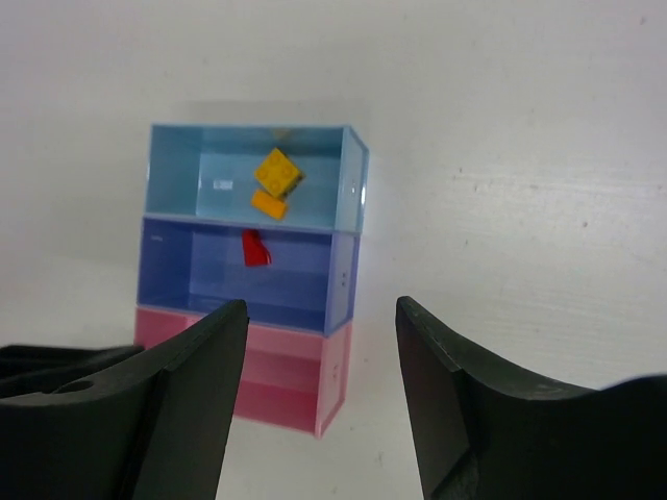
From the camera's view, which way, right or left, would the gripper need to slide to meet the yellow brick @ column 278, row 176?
Left.

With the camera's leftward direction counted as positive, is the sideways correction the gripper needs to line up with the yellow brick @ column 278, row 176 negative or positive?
Positive.

